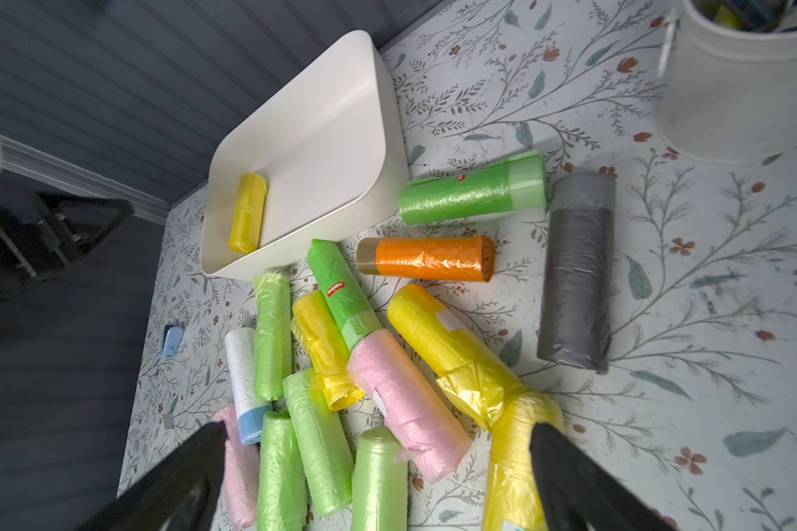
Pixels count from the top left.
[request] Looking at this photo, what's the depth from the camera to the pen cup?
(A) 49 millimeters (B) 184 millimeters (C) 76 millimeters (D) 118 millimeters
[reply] B
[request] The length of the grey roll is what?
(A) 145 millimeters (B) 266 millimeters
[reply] A
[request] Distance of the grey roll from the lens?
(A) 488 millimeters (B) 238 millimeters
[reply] B
